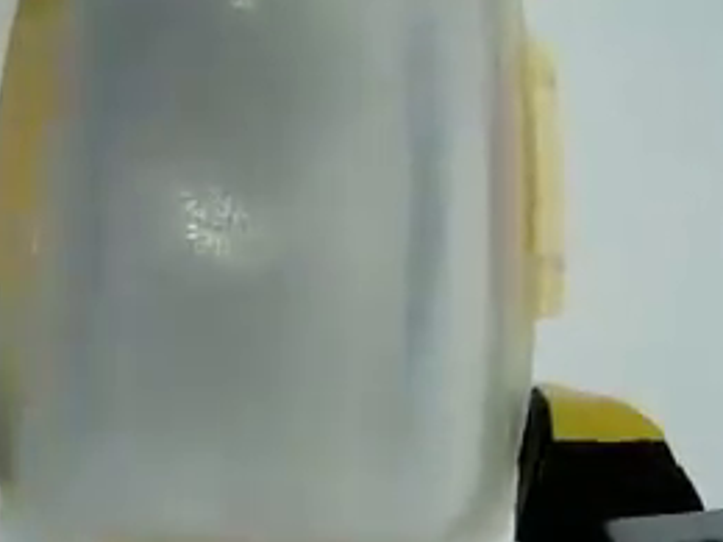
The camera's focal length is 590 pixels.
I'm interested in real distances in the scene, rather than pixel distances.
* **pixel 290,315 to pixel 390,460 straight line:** 3.4 cm
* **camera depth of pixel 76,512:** 9.7 cm
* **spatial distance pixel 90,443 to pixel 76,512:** 1.5 cm
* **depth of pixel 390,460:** 11.0 cm
